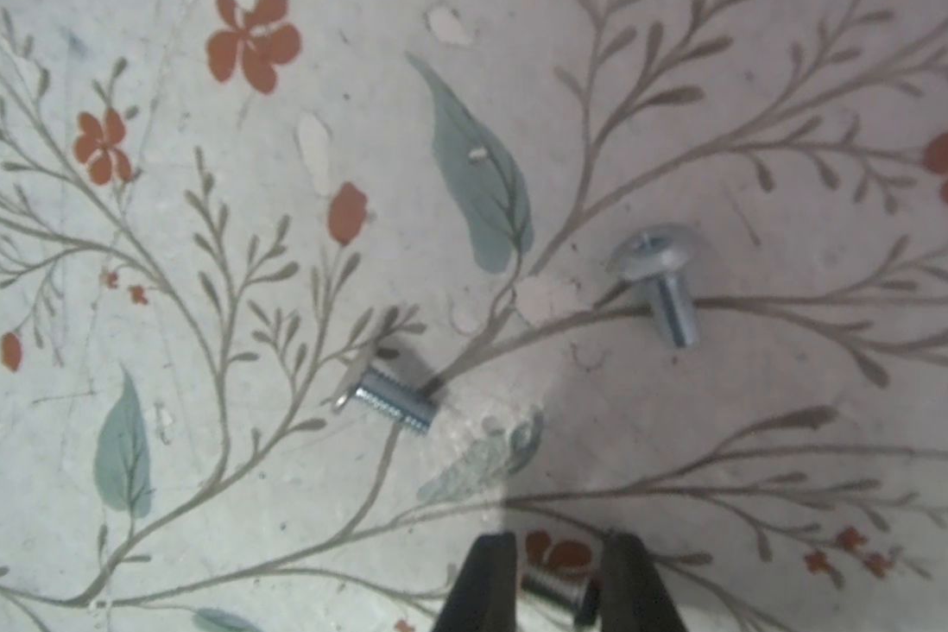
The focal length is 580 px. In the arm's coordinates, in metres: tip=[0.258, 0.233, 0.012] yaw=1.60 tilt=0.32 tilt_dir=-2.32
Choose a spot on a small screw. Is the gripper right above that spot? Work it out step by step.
Small screw: at (556, 592)
Spot straight below the gripper: (568, 540)
Offset right in the image ≈ -0.002 m
Offset up in the image ≈ -0.010 m
Image right, in the arm's axes = (cos(yaw), sin(yaw)) = (cos(1.60), sin(1.60)) = (-0.029, 1.000)
Image up, in the arm's axes = (-sin(yaw), cos(yaw)) = (-1.000, -0.029)
Move = offset right * image right + offset up * image up = -0.002 * (-0.029, 1.000) + (-0.010) * (-1.000, -0.029) = (0.010, -0.002) m
Goal = tip + move = (0.258, 0.233) + (0.010, -0.002) = (0.268, 0.231) m
Distance to move = sqrt(0.010^2 + (-0.002)^2) = 0.010 m
Lined up (within 0.02 m)? 0.010 < 0.02, so yes
